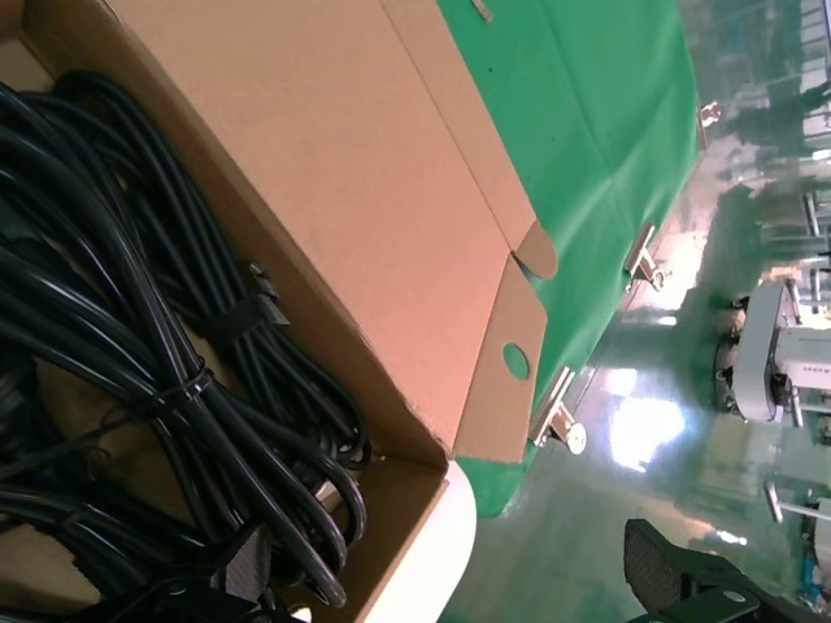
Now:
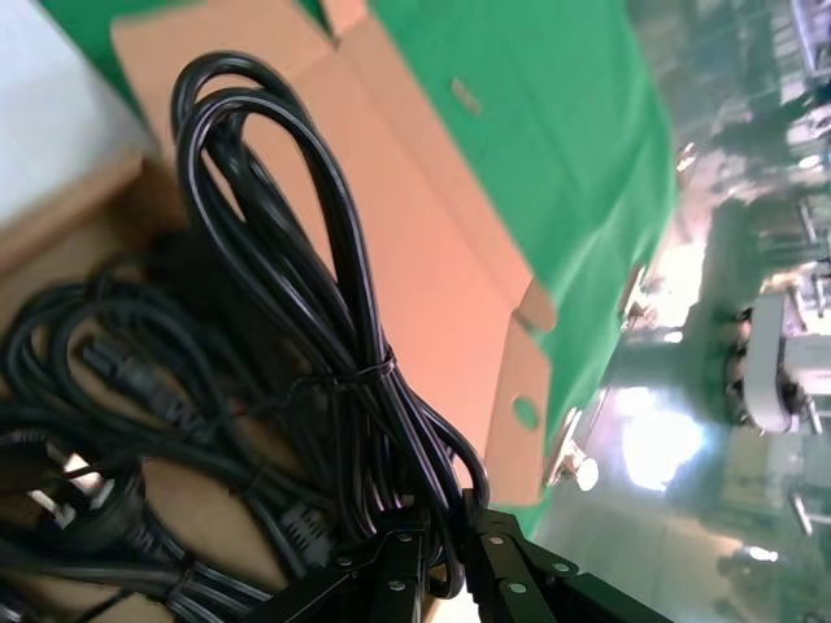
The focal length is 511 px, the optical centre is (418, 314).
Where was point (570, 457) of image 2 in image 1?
[561, 418]
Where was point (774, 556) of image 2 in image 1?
[743, 541]
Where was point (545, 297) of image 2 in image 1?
[548, 242]
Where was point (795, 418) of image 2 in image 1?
[780, 408]
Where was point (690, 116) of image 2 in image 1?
[706, 95]
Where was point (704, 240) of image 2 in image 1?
[707, 226]
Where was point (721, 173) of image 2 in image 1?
[731, 160]
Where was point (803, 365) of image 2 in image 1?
[793, 357]
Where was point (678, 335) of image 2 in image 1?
[672, 319]
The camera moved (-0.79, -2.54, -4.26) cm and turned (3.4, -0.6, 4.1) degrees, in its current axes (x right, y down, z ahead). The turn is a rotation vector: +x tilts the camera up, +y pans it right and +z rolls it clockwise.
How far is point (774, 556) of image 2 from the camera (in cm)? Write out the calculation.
Same point in image 1: (743, 541)
Lens distortion: small
Corrected for the turn = (743, 541) rotated by (-3.4, 0.6, -4.1) degrees = (777, 555)
Disparity in x = 777 − 774 = 3 px, too small to triangulate
Depth ≈ 350.8 cm
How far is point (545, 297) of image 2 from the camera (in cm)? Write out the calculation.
Same point in image 1: (548, 242)
Lens distortion: small
Corrected for the turn = (548, 242) rotated by (-3.4, 0.6, -4.1) degrees = (548, 263)
Disparity in y = 263 − 297 = -34 px
Pixels from centre = 263 − 314 = -51 px
Depth = (focal length × move down − pixels from centre × move ahead) / disparity = (511 × (-2.54) − (-51) × (-4.26)) / (-34) = (-1297.94 − 217.26) / (-34) = -1515.2 / (-34) = 44.6 cm
